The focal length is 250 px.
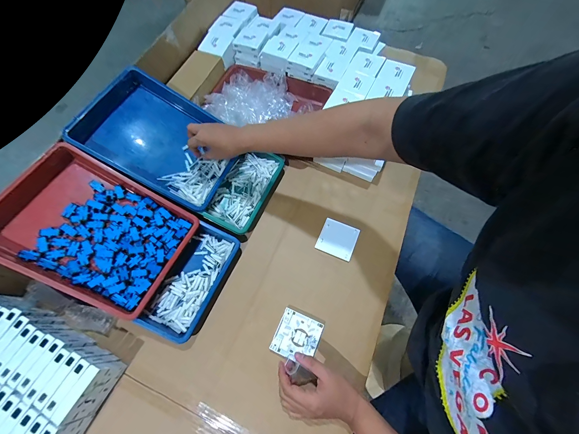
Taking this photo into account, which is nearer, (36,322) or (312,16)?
(36,322)

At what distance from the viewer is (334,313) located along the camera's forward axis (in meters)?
0.533

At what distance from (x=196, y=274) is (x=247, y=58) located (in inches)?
25.58

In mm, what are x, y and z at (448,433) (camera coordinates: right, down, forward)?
(196, 267, 303)

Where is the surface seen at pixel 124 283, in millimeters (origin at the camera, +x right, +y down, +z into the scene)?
(-330, 133, 492)

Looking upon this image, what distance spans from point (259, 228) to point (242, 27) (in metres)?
0.655

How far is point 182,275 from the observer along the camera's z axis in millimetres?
548

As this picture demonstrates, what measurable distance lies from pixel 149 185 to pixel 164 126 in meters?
0.170

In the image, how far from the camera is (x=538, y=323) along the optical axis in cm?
21.0

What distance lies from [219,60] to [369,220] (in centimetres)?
62.7

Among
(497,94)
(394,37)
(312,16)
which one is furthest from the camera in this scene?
(394,37)

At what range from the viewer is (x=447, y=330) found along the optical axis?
338 mm

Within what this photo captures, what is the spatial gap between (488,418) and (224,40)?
958mm

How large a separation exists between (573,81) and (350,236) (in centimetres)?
44.9

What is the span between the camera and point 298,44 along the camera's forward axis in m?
0.721

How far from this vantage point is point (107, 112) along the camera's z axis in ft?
1.838

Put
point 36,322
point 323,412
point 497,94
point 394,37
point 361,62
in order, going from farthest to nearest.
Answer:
point 394,37 > point 361,62 > point 36,322 > point 323,412 > point 497,94

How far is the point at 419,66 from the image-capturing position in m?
0.808

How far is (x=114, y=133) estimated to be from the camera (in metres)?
0.563

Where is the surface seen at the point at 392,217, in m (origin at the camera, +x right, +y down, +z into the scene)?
(0.263, 0.001, 0.630)

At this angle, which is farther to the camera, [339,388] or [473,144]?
[339,388]

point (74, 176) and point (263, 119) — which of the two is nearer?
point (74, 176)

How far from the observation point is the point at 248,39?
0.733 meters
